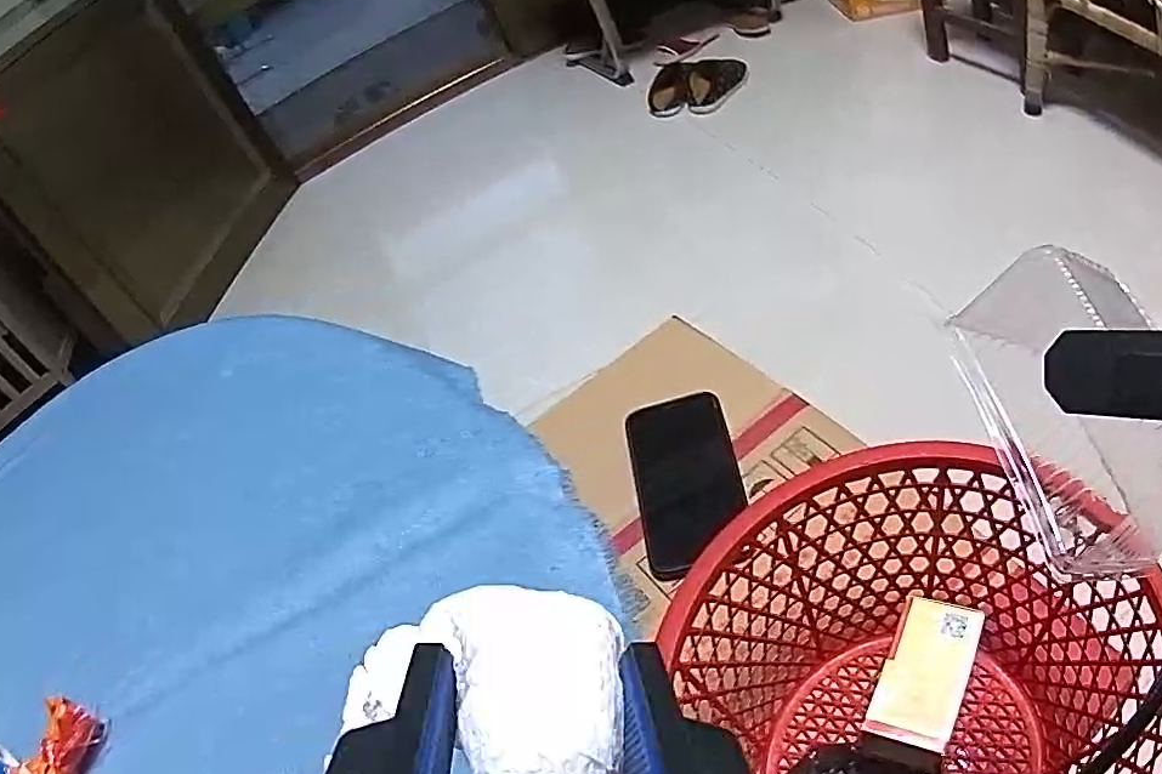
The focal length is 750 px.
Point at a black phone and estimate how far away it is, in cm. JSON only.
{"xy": [680, 444], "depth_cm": 54.8}
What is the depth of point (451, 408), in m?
0.394
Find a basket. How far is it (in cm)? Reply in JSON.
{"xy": [908, 525], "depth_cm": 31.3}
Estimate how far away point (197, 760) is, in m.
0.314
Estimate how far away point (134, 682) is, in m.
0.362
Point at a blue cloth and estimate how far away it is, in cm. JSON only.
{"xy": [187, 548], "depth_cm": 41.2}
